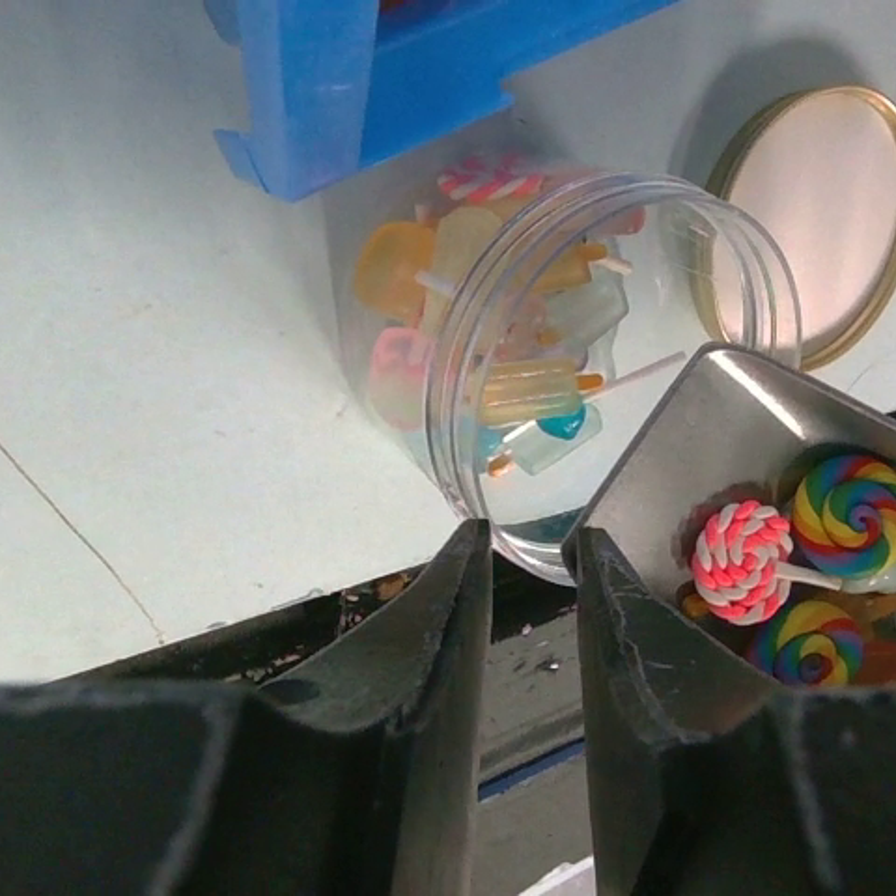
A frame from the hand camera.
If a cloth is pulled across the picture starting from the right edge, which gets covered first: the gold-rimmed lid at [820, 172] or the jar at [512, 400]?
the gold-rimmed lid
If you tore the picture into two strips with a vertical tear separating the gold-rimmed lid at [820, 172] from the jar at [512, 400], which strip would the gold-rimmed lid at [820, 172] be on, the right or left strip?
right
